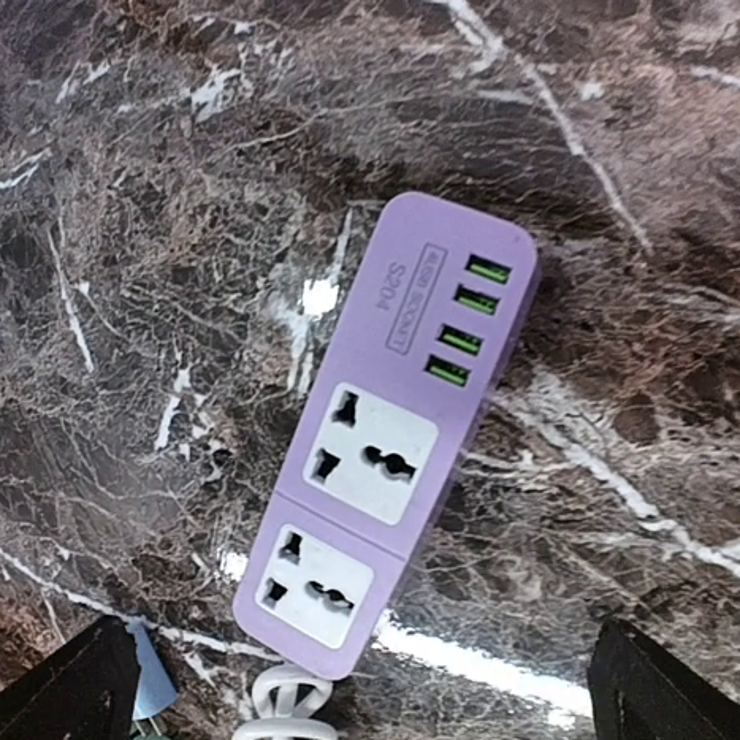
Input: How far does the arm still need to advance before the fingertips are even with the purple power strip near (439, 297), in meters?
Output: ~0.086 m
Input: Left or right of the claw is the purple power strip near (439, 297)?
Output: Right
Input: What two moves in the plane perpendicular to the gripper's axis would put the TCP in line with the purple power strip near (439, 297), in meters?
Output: 0.021 m to the right, 0.043 m up
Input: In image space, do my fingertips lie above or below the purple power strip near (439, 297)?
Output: Below
